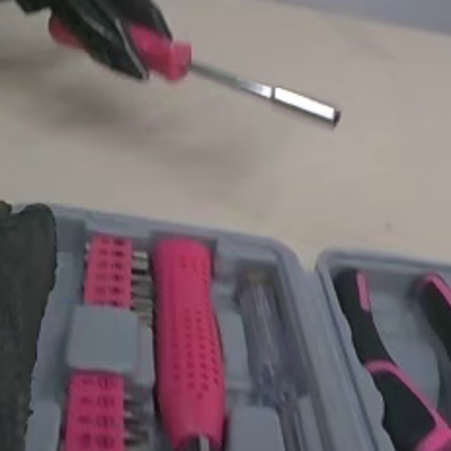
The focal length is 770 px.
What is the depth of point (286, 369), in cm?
26.4
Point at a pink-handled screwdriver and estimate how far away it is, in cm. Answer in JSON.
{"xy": [190, 387], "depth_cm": 23.7}
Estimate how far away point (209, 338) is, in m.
0.260
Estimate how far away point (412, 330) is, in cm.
30.8
